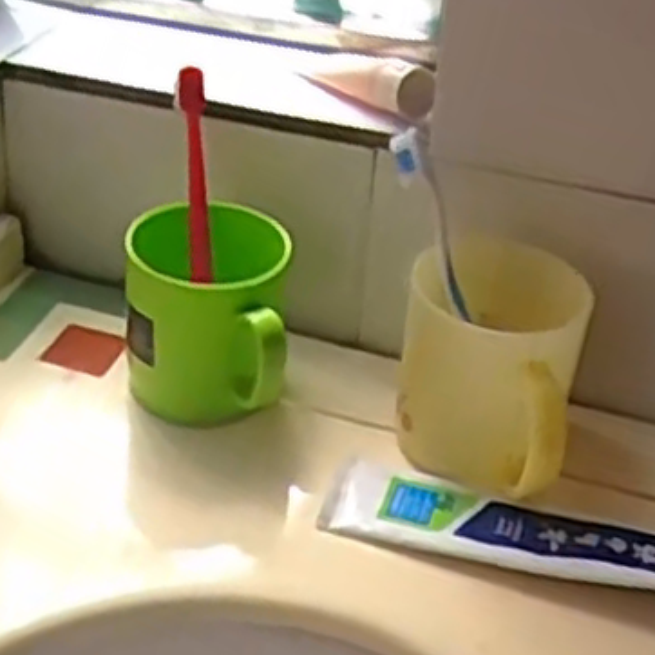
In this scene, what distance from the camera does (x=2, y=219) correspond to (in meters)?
0.706

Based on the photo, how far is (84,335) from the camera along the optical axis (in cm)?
67.4

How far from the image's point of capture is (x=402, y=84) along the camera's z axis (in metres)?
0.614

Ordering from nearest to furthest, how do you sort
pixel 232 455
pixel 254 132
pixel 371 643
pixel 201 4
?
pixel 371 643, pixel 232 455, pixel 254 132, pixel 201 4

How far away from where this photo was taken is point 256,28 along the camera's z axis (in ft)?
2.365

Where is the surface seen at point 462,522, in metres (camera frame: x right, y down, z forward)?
(0.064, 0.092, 0.565)

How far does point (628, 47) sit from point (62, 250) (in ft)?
1.183

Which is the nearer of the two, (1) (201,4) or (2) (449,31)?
(2) (449,31)

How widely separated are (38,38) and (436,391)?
0.364 m

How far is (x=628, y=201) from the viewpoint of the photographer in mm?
600

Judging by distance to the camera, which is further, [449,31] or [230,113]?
[230,113]

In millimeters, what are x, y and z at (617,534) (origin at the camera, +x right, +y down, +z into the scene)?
(136, 97, 560)

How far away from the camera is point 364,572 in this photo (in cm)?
54.4

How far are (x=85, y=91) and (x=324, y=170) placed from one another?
14.5 centimetres

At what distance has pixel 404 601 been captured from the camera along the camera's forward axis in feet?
1.751

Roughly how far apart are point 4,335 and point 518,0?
0.330m

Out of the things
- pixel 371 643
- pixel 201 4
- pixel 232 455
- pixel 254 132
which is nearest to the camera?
pixel 371 643

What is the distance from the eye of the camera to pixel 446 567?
21.66 inches

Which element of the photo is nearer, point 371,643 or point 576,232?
point 371,643

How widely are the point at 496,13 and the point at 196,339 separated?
0.711ft

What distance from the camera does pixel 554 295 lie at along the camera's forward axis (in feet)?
1.987

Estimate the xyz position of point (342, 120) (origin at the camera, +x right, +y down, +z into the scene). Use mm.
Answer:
(8, -114, 636)

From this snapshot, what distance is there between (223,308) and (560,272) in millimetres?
173
